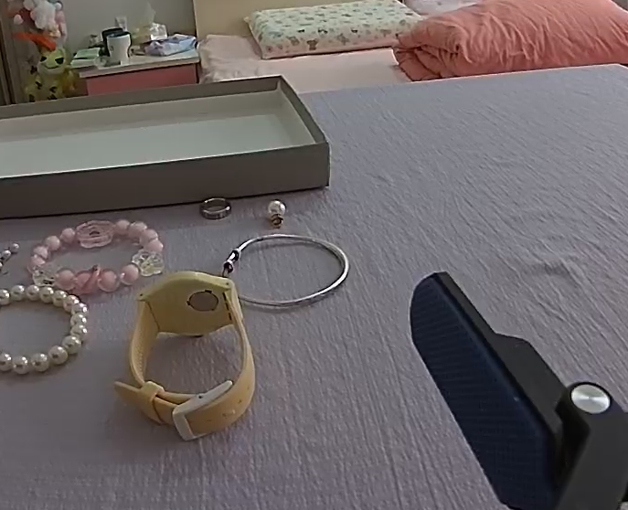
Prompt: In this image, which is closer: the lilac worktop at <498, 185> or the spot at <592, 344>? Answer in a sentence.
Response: It looks like the spot at <592, 344> is nearer.

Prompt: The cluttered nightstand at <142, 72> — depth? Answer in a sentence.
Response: The cluttered nightstand at <142, 72> sits about 199.5 cm away.

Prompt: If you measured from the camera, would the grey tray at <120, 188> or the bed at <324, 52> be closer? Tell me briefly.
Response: the grey tray

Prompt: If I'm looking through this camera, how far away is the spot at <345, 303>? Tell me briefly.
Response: Depth: 30.5 cm.

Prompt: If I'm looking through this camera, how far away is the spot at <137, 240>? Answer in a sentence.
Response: I'd estimate 35.6 cm.

